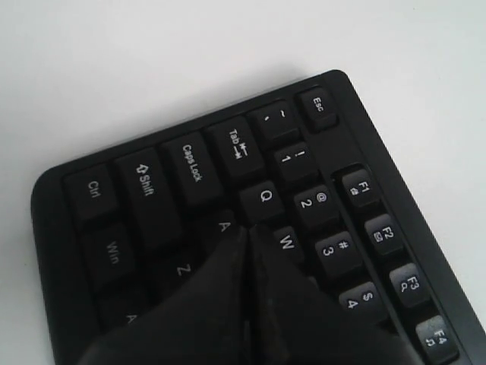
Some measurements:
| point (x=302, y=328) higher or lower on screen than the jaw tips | Lower |
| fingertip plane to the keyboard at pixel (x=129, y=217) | 1 inch |
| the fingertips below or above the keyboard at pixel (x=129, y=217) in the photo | Below |
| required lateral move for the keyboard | Left |
